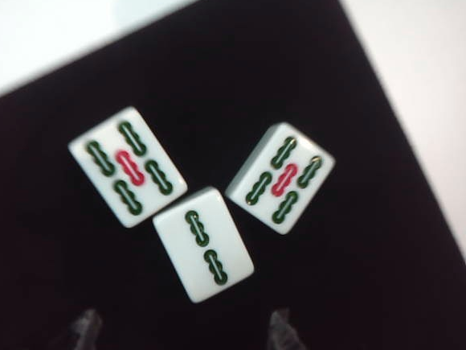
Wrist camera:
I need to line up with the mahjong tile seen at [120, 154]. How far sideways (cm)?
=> left 3.2
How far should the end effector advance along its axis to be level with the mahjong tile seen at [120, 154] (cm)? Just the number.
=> 7.7
